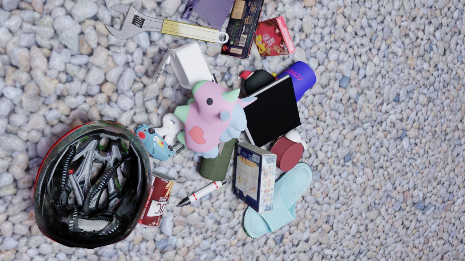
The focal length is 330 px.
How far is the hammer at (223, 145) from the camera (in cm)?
89.1
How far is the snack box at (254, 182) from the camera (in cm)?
84.7
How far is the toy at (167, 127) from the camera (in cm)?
81.0
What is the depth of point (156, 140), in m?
0.772
